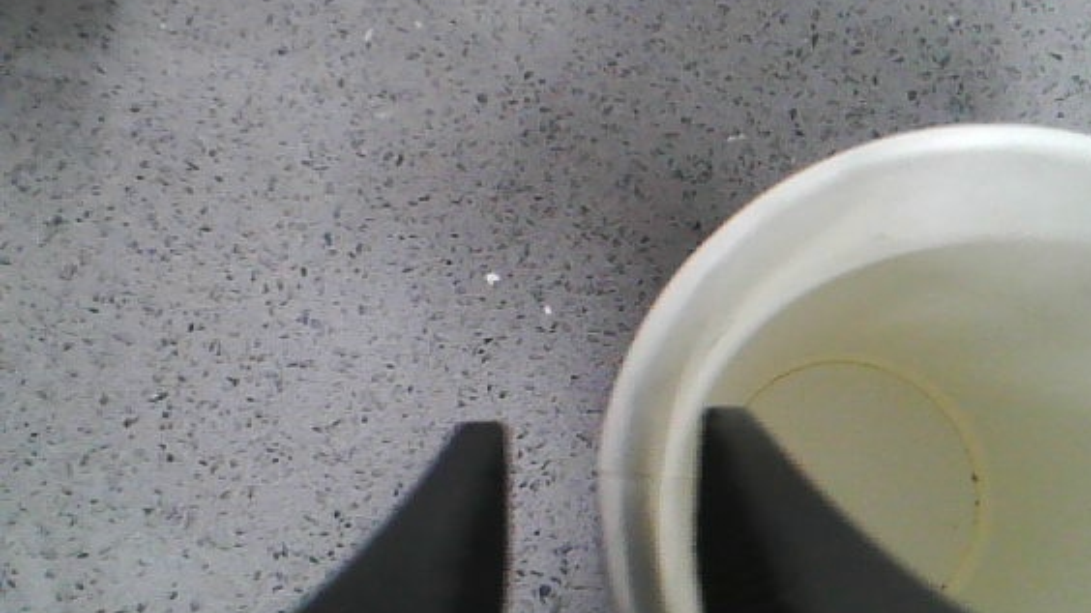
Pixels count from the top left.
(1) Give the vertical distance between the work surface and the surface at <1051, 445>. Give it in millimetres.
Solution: about 53 millimeters
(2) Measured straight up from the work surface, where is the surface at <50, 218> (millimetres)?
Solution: about 0 millimeters
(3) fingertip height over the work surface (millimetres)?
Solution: about 118 millimeters
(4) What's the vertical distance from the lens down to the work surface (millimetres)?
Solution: about 242 millimeters
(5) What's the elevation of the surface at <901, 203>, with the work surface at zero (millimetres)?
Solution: about 117 millimeters
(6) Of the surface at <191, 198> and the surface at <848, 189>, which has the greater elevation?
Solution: the surface at <848, 189>
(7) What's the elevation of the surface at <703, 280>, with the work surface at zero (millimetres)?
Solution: about 129 millimeters
